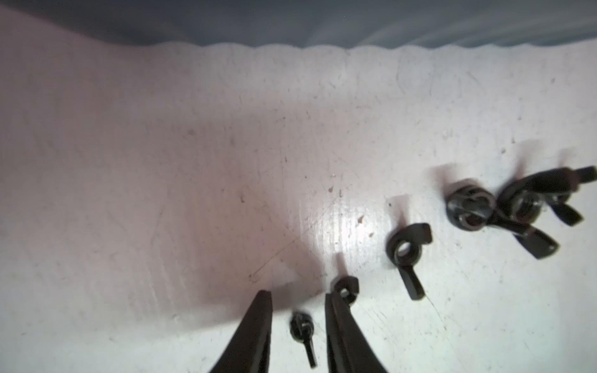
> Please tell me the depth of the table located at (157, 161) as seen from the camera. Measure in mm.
80 millimetres
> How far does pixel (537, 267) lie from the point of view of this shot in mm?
120 millimetres
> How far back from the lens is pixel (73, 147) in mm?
75 millimetres
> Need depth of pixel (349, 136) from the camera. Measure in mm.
88 millimetres
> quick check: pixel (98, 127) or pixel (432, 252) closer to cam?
pixel (98, 127)
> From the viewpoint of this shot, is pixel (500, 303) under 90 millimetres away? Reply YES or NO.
NO
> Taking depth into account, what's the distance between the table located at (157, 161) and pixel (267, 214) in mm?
46 millimetres
